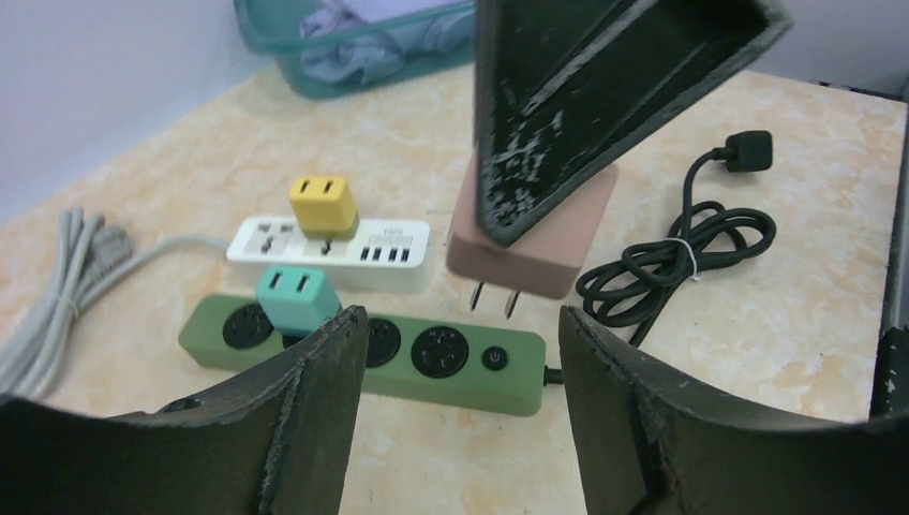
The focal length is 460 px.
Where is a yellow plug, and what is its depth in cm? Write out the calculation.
Pixel: (323, 204)
Edges: (292, 207), (355, 207)
Apparent size = 355 - 292 = 63 px
Physical size ≈ 4.5 cm
Depth = focal length · physical size / apparent size = 460 · 4.5 / 63 = 32.9 cm
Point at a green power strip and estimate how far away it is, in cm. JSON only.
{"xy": [462, 365], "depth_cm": 28.7}
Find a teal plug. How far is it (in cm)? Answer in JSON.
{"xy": [298, 299], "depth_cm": 26.9}
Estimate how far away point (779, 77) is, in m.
0.53
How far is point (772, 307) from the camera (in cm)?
33.1
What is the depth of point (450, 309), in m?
0.35
